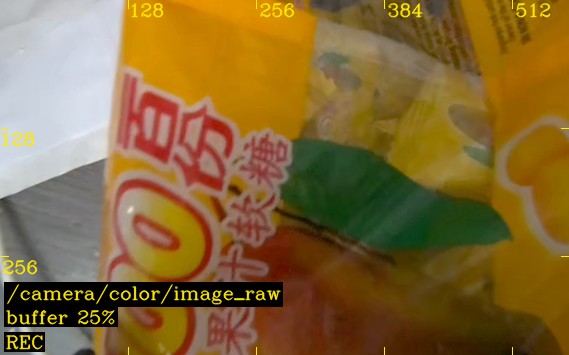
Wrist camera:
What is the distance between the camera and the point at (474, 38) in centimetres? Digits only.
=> 11.1
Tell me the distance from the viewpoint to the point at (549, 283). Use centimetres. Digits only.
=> 9.1
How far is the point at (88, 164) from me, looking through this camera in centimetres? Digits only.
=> 17.2
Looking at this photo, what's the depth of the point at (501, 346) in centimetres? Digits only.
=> 9.6
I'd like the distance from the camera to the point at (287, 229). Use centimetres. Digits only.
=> 9.8
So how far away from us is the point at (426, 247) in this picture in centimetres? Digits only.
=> 9.6
